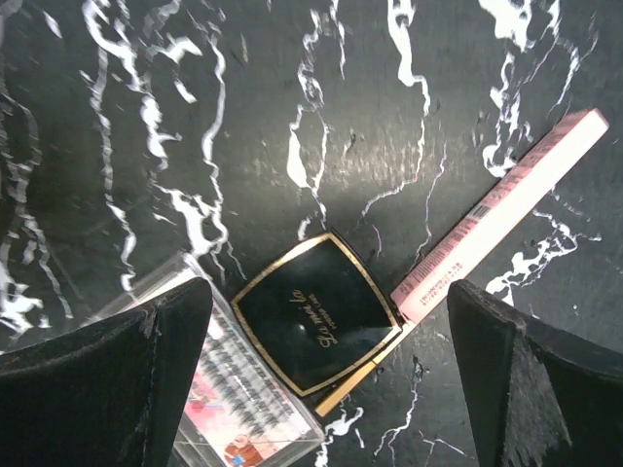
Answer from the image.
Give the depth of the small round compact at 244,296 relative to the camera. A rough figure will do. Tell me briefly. I can't see the small round compact here.
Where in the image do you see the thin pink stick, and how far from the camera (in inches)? 504,206, 7 in
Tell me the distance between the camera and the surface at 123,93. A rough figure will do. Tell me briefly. The scene depth at the surface at 123,93 is 8 in.
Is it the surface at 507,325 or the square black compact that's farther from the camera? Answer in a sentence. Of the surface at 507,325 and the square black compact, the more remote from the camera is the square black compact.
